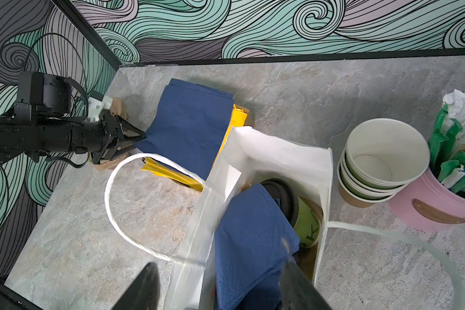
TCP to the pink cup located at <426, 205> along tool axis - 0.18 m
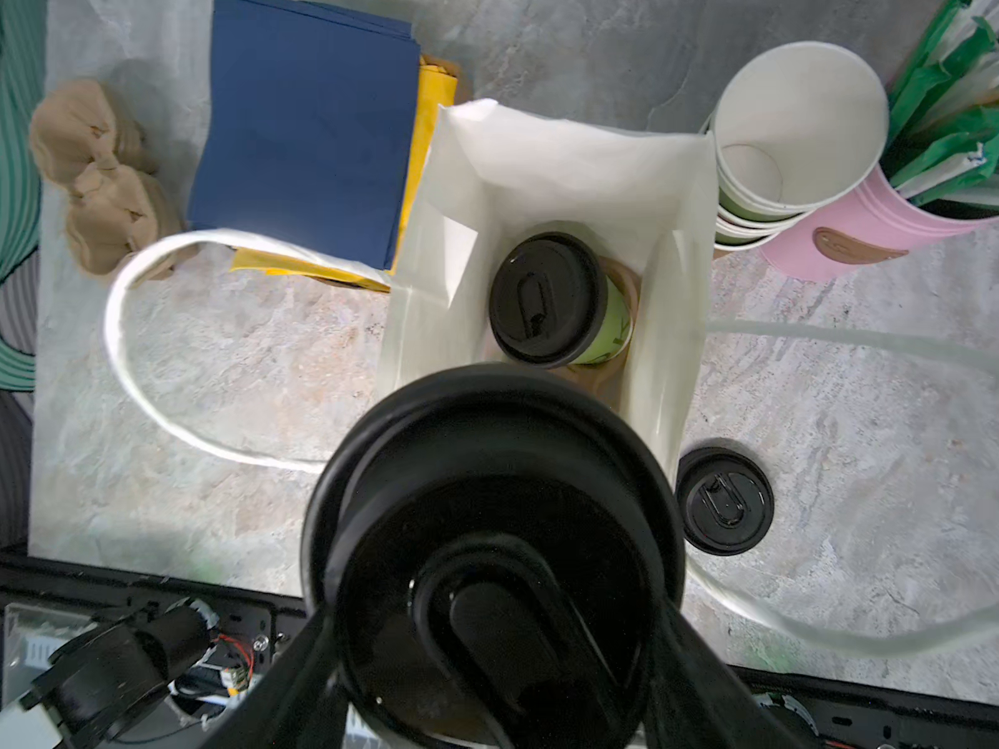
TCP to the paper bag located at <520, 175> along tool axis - 0.17 m
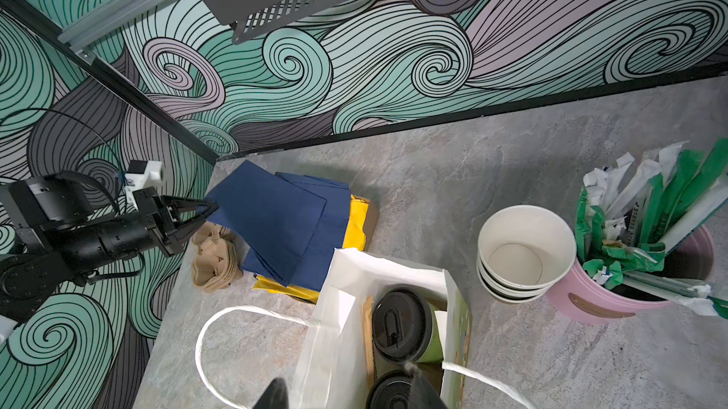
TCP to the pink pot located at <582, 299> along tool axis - 0.19 m
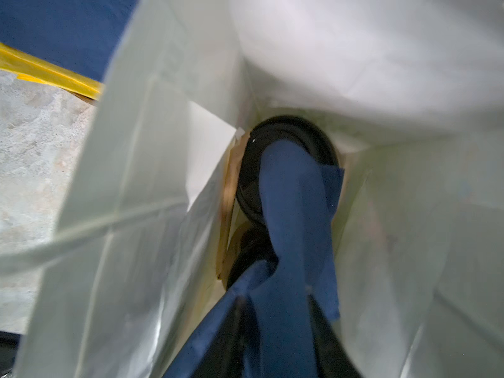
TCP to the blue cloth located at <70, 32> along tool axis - 0.22 m
